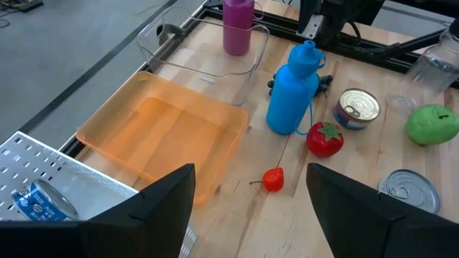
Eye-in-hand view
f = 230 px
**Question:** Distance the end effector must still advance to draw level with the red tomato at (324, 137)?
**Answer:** 29.1 cm.

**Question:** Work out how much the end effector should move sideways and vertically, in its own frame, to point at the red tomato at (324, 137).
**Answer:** 15.6 cm to the right / 9.7 cm down.

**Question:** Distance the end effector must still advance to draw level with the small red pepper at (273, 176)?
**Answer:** 25.1 cm.

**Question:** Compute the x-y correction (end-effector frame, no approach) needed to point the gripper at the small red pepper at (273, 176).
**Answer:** 6.1 cm to the right / 15.4 cm down.

